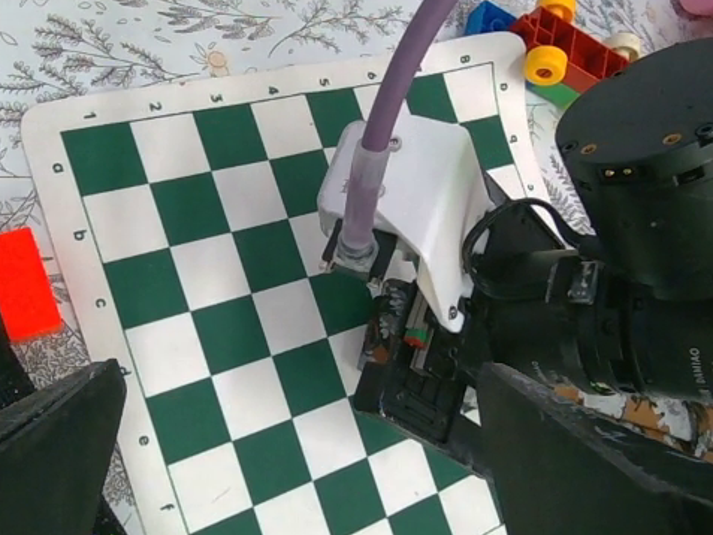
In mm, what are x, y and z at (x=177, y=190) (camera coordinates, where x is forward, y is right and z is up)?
(355, -101, 43)

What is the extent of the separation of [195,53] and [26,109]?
0.338 ft

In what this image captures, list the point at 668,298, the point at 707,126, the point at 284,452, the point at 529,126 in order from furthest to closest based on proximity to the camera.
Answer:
the point at 529,126
the point at 284,452
the point at 668,298
the point at 707,126

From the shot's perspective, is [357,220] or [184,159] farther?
[184,159]

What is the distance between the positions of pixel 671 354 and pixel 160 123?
279 millimetres

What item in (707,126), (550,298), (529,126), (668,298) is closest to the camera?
(707,126)

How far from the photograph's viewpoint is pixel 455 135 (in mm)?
235

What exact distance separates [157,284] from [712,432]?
42.0 cm

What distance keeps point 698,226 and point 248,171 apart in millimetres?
257

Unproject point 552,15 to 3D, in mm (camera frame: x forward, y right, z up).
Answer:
(464, 134, 174)

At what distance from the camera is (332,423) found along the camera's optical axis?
14.56 inches

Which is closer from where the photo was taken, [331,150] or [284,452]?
[284,452]

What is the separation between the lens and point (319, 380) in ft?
1.219

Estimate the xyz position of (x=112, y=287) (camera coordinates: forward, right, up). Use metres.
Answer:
(0.328, -0.128, -0.011)

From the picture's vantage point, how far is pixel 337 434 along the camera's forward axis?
370mm

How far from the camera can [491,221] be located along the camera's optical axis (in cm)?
26.8

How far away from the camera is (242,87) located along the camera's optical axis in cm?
38.7

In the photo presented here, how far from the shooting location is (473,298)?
0.264 m

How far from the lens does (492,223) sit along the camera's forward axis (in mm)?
270

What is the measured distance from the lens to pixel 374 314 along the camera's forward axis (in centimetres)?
37.4

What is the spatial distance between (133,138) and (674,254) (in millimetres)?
275

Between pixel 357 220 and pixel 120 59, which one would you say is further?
pixel 120 59

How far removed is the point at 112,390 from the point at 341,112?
1.011ft
